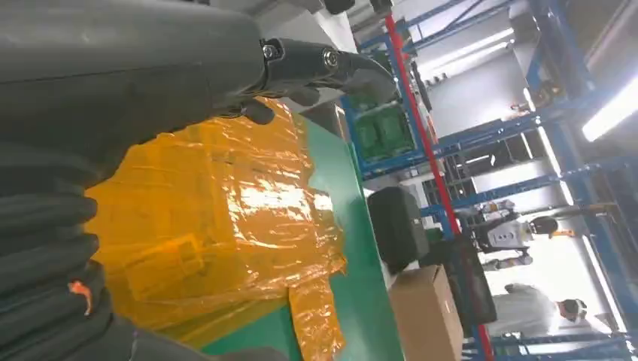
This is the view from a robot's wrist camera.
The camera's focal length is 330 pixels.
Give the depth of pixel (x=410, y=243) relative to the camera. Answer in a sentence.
The distance between the lens and pixel (x=410, y=243) is 36.2in.
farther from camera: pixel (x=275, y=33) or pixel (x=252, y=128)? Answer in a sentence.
Measured from the camera, the farther of pixel (x=275, y=33) and pixel (x=252, y=128) is pixel (x=275, y=33).
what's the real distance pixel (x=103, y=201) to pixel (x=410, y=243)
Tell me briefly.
Straight-line distance, pixel (x=103, y=201) to pixel (x=410, y=243): 31.9in.
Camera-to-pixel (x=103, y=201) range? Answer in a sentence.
The distance from the camera to pixel (x=103, y=201) is 10.0in.
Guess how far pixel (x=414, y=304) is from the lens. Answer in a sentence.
The estimated depth of pixel (x=414, y=304) from the camera is 33.8in.
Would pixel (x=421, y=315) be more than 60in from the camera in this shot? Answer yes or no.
No
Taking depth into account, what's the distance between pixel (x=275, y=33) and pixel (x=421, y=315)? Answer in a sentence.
The distance of pixel (x=275, y=33) from pixel (x=421, y=315) is about 37.6in.
